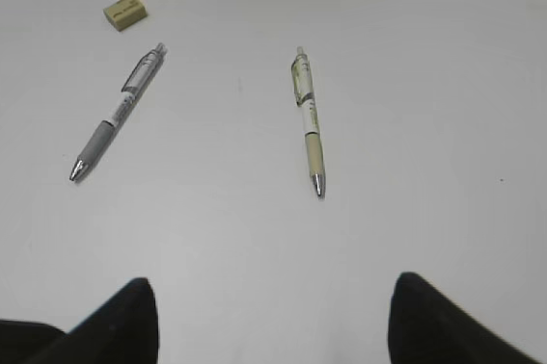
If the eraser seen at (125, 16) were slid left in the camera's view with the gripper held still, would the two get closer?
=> no
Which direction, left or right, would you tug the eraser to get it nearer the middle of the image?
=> right
